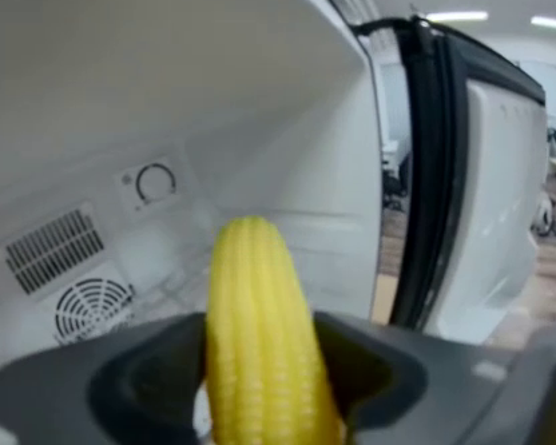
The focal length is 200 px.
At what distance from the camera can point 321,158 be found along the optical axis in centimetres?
15.5

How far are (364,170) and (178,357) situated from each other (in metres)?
0.159

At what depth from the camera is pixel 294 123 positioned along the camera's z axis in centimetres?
14.9

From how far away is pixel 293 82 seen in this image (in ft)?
0.345

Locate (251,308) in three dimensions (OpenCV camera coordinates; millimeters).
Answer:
(-11, 37, 82)

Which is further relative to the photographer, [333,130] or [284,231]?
[284,231]

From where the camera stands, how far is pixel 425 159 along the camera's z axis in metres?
0.124

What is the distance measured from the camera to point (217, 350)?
0.245 ft

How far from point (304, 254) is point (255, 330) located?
0.116 meters

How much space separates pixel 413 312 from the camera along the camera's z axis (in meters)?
0.180

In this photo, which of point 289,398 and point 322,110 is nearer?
point 289,398

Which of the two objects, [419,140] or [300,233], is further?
[300,233]

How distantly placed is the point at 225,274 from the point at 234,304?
0.051 feet

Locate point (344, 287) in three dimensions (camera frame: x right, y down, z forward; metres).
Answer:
(0.070, 0.069, 0.205)

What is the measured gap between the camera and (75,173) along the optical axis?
0.106 m

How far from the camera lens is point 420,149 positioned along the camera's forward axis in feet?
0.406

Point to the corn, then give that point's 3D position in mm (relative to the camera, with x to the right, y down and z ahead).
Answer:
(263,369), at (-4, 56, 67)

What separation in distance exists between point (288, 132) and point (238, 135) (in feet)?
0.166
